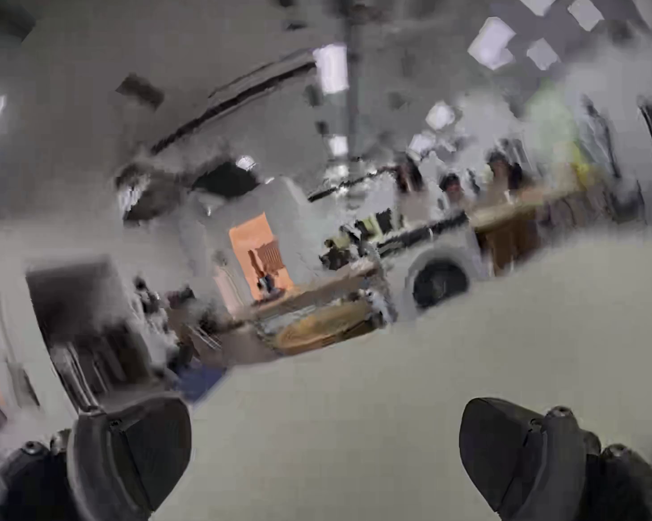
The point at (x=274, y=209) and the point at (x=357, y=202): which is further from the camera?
the point at (x=357, y=202)
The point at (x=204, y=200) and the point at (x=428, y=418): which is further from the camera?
the point at (x=204, y=200)
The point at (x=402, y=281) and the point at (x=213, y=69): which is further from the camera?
the point at (x=213, y=69)
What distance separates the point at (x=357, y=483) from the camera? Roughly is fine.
about 0.3 meters
